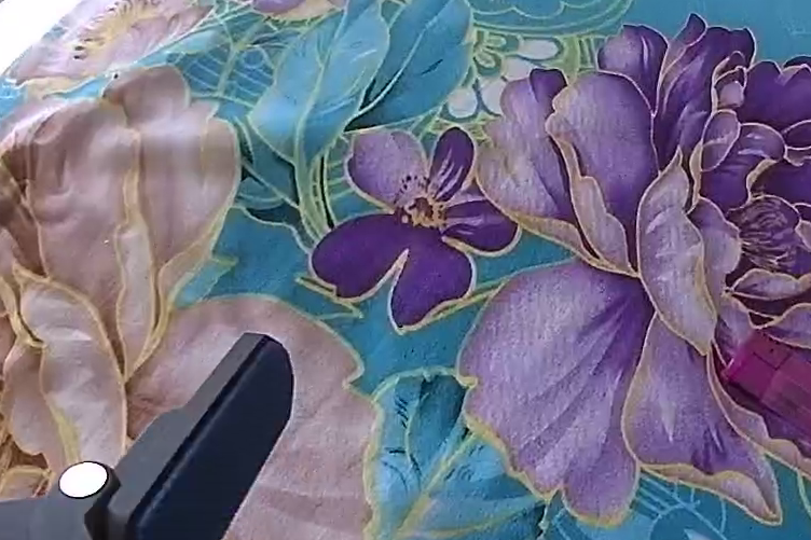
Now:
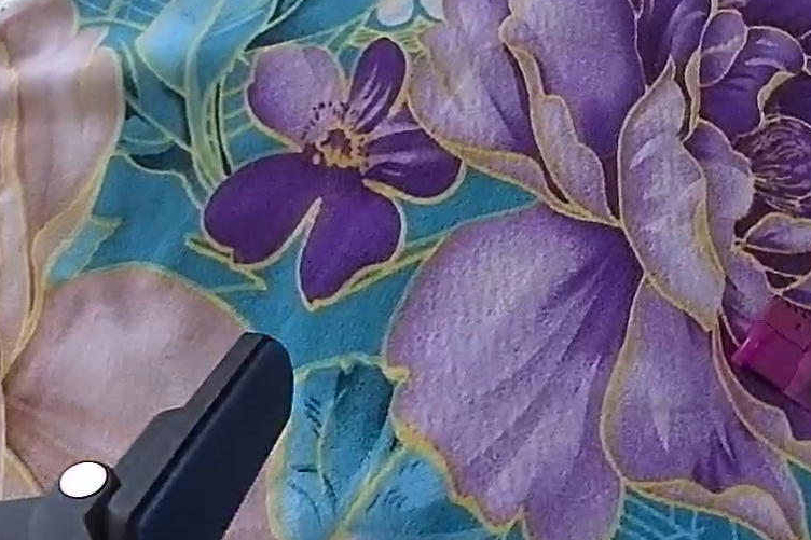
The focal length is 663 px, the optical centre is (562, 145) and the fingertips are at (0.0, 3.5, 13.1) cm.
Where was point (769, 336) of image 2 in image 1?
[749, 358]
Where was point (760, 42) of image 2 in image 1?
[750, 136]
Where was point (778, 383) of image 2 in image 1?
[756, 394]
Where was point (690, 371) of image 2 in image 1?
[690, 384]
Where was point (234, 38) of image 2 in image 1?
[333, 120]
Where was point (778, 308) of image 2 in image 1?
[757, 339]
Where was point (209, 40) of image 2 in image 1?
[312, 120]
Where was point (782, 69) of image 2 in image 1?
[767, 157]
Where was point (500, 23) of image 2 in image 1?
[546, 118]
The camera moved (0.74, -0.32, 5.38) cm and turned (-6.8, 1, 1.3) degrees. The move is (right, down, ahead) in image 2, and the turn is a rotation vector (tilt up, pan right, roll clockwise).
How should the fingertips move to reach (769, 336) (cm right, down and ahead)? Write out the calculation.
Match in image 1: (749, 358)
Lens distortion: too large to triangulate
Depth ~ 14.2 cm
Right of the camera ~ 4.7 cm
Down from the camera ~ 4.4 cm
Offset = (right, down, depth) - fingertips = (4.7, 4.4, 14.2) - (0.0, 3.5, 13.1) = (4.7, 0.9, 1.1) cm
Between the fingers? maybe
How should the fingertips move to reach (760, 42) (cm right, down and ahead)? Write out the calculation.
Match in image 1: (750, 136)
Lens distortion: small
Corrected for the turn = (750, 136) rotated by (6.8, -1, -1.3) degrees = (738, 53)
Disparity in x = 738 - 760 = -22 px
Pixels from centre = 738 - 562 = 176 px
Depth = (focal length * move right - pixels from centre * move ahead) / disparity = (663 * 0.74 - 176 * 5.38) / (-22) = (490.62 - 946.88) / (-22) = -456.26 / (-22) = 20.7 cm
Right of the camera ~ 6.4 cm
Down from the camera ~ -3.4 cm
Offset = (right, down, depth) - fingertips = (6.4, -3.4, 20.7) - (0.0, 3.5, 13.1) = (6.4, -6.9, 7.6) cm
Between the fingers? no
